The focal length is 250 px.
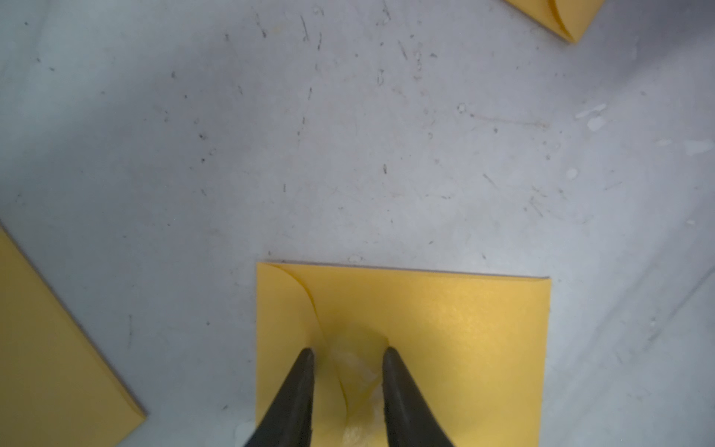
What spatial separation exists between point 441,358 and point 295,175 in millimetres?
86

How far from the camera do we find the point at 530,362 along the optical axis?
94mm

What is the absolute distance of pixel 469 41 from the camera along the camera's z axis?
0.296ft

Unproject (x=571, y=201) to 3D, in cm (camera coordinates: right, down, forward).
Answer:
(8.0, -0.6, 9.1)

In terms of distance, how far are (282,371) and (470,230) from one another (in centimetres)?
8.9

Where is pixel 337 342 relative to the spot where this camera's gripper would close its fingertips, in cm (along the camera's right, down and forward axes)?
(-0.5, -0.6, 0.2)

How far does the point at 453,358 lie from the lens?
0.095 meters

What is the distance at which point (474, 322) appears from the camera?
0.094m

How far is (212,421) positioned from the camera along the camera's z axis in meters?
0.102

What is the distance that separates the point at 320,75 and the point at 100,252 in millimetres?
110

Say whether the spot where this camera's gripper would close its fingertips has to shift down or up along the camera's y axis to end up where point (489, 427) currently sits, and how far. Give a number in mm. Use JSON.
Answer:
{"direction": "down", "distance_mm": 23}

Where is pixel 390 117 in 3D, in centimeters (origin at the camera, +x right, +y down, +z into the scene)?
(1.4, -3.6, 9.3)

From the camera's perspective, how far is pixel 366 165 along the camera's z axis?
0.094m

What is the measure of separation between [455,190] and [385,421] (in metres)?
0.085

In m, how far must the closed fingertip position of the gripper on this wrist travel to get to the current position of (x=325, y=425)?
0.028

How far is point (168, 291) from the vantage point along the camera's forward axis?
0.101m

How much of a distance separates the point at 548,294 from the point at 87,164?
184 mm

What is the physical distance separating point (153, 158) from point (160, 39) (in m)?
0.043

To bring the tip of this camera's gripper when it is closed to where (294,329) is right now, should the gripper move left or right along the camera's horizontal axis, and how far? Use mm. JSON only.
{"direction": "left", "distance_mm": 22}

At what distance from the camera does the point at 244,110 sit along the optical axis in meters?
0.096

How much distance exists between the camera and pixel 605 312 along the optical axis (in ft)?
0.302

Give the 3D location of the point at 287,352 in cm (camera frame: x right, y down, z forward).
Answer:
(-2.5, 4.8, 9.9)
